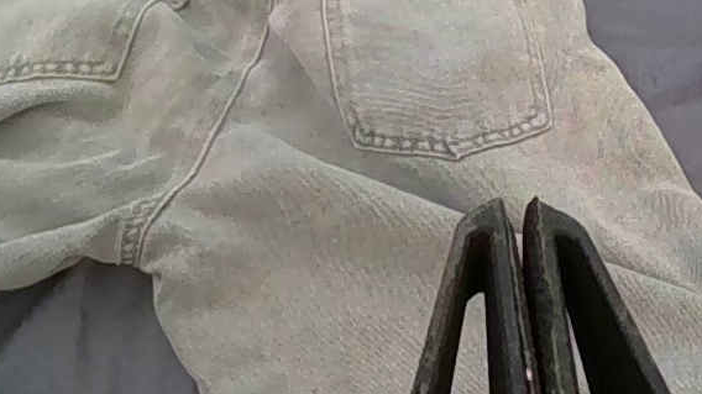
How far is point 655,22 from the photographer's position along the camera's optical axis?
0.546 metres

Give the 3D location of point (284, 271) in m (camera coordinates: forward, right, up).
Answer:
(0.423, -0.033, -0.039)

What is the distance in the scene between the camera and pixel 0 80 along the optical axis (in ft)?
1.574

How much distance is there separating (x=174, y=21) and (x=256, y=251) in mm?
166

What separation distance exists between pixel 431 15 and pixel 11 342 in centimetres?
30.1

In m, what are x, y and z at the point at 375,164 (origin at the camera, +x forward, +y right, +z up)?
(0.460, 0.015, 0.018)

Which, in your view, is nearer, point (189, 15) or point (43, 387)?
point (43, 387)

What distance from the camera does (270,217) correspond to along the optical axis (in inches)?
16.98

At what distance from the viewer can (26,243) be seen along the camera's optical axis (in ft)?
1.394

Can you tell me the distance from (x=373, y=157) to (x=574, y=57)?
0.474 feet

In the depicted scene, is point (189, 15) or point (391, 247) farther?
point (189, 15)

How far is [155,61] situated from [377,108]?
0.137 meters

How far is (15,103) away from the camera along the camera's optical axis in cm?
47.3

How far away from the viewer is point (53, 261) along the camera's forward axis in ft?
1.387

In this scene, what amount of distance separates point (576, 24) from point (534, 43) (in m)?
0.035

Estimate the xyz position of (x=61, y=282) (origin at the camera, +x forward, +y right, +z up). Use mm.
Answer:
(445, -152, -46)

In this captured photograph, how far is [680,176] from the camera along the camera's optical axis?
0.453 m

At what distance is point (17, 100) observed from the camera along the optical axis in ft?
1.552

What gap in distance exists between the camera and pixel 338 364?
398 mm

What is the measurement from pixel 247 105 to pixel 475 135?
14.0 cm
